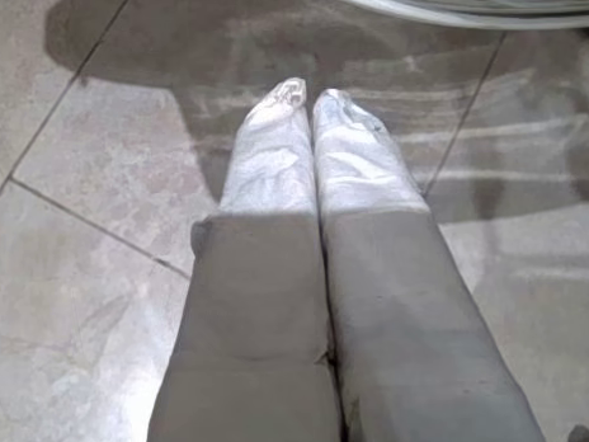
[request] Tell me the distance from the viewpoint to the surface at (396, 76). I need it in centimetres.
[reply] That's 80 centimetres.
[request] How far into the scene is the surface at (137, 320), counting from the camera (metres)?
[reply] It's roughly 0.71 metres from the lens.
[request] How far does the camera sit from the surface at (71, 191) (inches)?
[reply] The surface at (71, 191) sits about 29 inches away.
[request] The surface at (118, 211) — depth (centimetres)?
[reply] That's 74 centimetres.
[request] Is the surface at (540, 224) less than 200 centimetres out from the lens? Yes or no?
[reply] yes
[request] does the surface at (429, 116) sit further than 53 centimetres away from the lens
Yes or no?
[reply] yes
